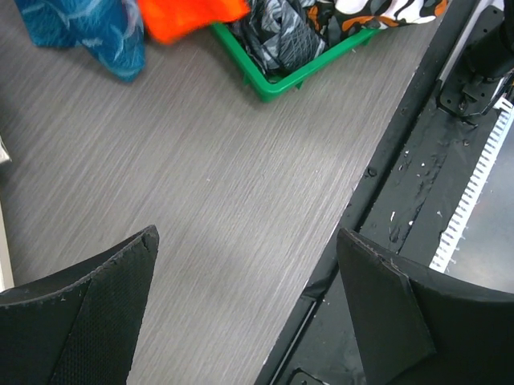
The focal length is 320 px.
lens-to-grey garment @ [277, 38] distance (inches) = 15
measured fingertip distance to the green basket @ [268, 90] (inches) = 10
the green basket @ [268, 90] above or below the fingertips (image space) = above
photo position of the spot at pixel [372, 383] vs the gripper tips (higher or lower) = lower
